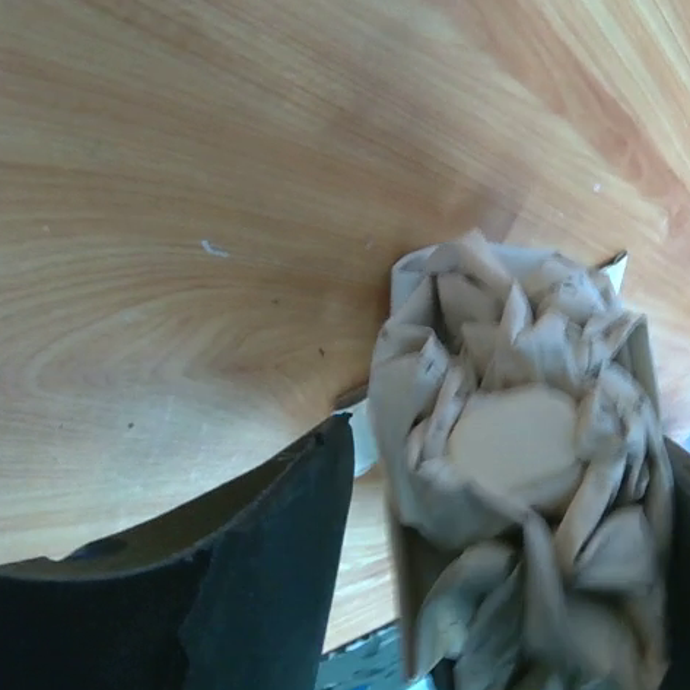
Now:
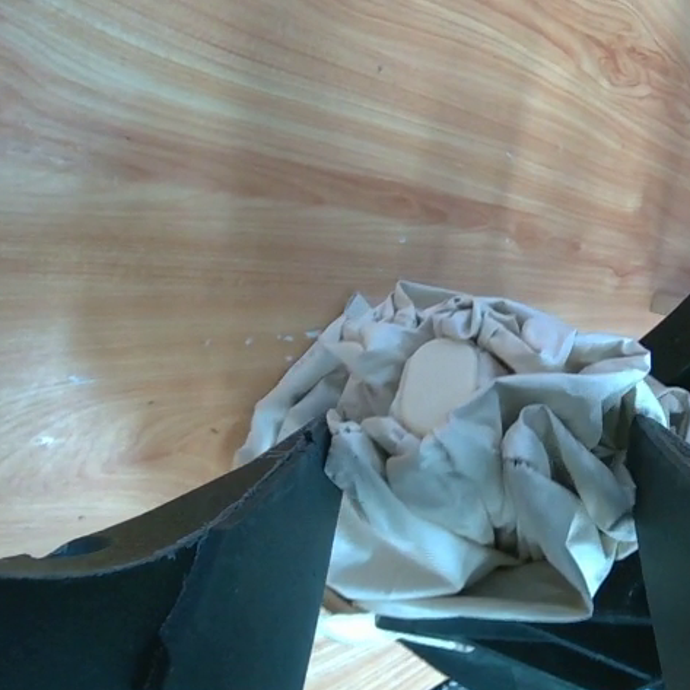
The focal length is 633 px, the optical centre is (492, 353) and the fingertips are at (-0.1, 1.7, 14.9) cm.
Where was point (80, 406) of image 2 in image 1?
[197, 284]
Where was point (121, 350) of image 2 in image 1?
[278, 224]
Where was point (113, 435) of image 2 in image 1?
[215, 331]
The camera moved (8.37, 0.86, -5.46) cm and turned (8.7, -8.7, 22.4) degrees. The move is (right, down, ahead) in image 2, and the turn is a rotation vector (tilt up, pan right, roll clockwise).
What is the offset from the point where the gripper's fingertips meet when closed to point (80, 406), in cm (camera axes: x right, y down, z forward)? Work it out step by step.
In image 1: (197, 284)
Lens distortion: small
Without the rotation = (197, 284) rotated by (-8.7, 8.7, -22.4) degrees = (318, 473)
Parallax in x = 318 - 80 = 238 px
Pixels from centre = 318 - 492 = -174 px
Depth = (focal length * move right - pixels from centre * move ahead) / parallax = (633 * 8.37 - (-174) * (-5.46)) / 238 = (5298.21 - 950.04) / 238 = 4348.17 / 238 = 18.3 cm
Right of the camera ≈ -12.1 cm
Down from the camera ≈ 1.5 cm
From the fingertips = (right, down, depth) - fingertips = (-12.1, 1.5, 18.3) - (-0.1, 1.7, 14.9) = (-12.0, -0.2, 3.4) cm
Between the fingers? no
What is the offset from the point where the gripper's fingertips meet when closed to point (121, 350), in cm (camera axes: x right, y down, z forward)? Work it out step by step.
In image 1: (278, 224)
Lens distortion: small
Without the rotation = (278, 224) rotated by (-8.7, 8.7, -22.4) degrees = (367, 391)
Parallax in x = 367 - 121 = 246 px
Pixels from centre = 367 - 492 = -125 px
Depth = (focal length * move right - pixels from centre * move ahead) / parallax = (633 * 8.37 - (-125) * (-5.46)) / 246 = (5298.21 - 682.5) / 246 = 4615.71 / 246 = 18.8 cm
Right of the camera = (x - centre x) * depth / focal length = (121 - 492) * 18.8 / 633 = -11.0 cm
Down from the camera = (y - centre y) * depth / focal length = (350 - 353) * 18.8 / 633 = -0.1 cm
From the fingertips = (right, down, depth) - fingertips = (-11.0, -0.1, 18.8) - (-0.1, 1.7, 14.9) = (-10.9, -1.8, 3.9) cm
Between the fingers? no
